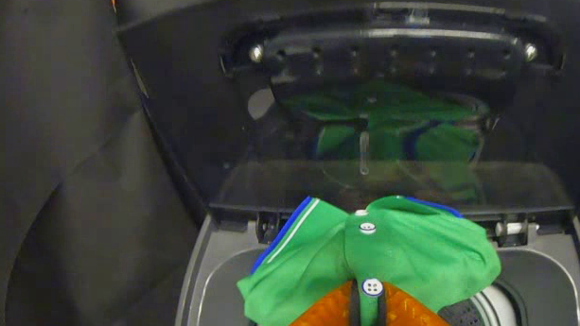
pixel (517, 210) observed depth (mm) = 241
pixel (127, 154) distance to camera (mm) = 558
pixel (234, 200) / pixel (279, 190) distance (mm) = 59
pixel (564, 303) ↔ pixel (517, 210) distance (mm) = 128
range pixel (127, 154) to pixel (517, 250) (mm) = 644
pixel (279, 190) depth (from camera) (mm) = 299
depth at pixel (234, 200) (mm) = 326
